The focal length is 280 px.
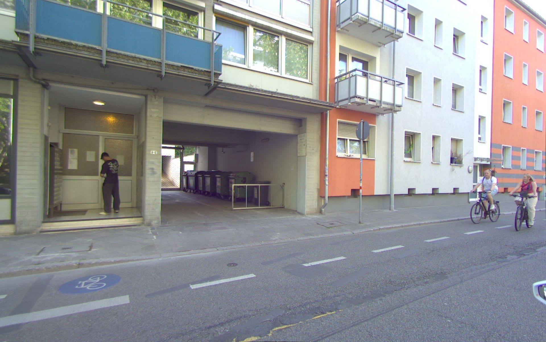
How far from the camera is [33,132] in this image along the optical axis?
20.5 ft

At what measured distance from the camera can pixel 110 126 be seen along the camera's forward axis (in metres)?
9.14

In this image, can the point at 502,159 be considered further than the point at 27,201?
Yes

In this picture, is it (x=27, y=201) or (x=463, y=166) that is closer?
(x=27, y=201)

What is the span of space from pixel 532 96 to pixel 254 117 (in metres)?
22.0

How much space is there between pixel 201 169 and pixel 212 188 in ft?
8.54

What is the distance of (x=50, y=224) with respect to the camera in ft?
21.8

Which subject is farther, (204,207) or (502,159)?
(502,159)

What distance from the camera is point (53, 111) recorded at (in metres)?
8.24

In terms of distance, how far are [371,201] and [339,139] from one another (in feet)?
9.69

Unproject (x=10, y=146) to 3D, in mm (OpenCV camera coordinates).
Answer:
(-5785, -567, 6110)

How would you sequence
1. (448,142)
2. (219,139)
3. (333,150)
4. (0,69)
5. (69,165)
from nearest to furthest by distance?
(0,69) → (69,165) → (333,150) → (219,139) → (448,142)

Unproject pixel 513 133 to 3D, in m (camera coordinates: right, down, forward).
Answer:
(15.68, -2.50, 18.43)

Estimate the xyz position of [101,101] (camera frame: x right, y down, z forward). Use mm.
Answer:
(-4925, -1945, 7924)

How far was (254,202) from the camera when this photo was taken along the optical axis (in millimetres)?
12308

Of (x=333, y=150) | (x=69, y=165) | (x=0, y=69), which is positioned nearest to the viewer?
(x=0, y=69)

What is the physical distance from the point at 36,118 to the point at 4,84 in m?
0.86

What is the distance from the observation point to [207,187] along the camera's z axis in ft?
53.5

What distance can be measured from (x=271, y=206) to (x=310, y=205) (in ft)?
5.78

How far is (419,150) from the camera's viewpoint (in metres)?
13.3

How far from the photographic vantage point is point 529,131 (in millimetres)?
19774

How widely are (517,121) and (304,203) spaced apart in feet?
61.3

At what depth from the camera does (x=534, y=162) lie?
20.7 meters
